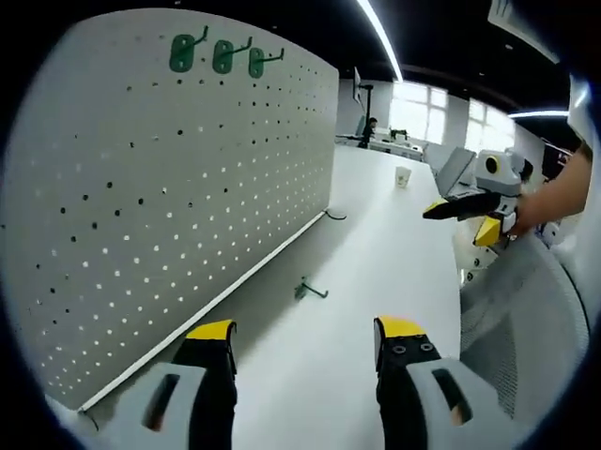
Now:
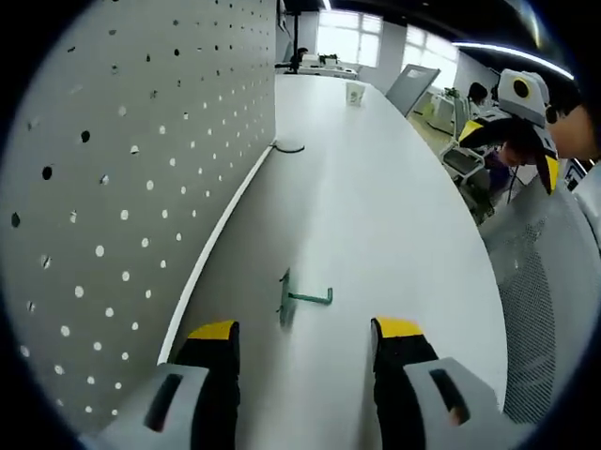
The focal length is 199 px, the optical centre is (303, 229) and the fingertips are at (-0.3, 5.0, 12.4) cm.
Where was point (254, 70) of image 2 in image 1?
[316, 145]
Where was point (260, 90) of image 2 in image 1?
[319, 162]
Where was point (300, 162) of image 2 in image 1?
[341, 226]
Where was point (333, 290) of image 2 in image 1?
[329, 292]
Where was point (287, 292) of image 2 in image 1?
[304, 284]
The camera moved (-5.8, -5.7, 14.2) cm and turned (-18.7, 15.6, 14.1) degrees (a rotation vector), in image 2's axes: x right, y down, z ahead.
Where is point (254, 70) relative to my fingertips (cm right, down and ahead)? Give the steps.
Match in image 1: (316, 145)
Lens distortion: too large to triangulate
Depth by eye ≈ 18.2 cm
Right of the camera ≈ -6.0 cm
Down from the camera ≈ -19.6 cm
From the fingertips = (right, down, depth) - fingertips = (-6.0, -19.6, 18.2) - (-0.3, 5.0, 12.4) = (-5.7, -24.6, 5.8) cm
Between the fingers? no
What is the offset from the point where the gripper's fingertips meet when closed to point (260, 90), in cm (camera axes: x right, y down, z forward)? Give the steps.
Match in image 1: (319, 162)
Lens distortion: too large to triangulate
Depth by eye ≈ 21.8 cm
Right of the camera ≈ -5.9 cm
Down from the camera ≈ -19.0 cm
From the fingertips = (right, down, depth) - fingertips = (-5.9, -19.0, 21.8) - (-0.3, 5.0, 12.4) = (-5.6, -24.0, 9.4) cm
Between the fingers? no
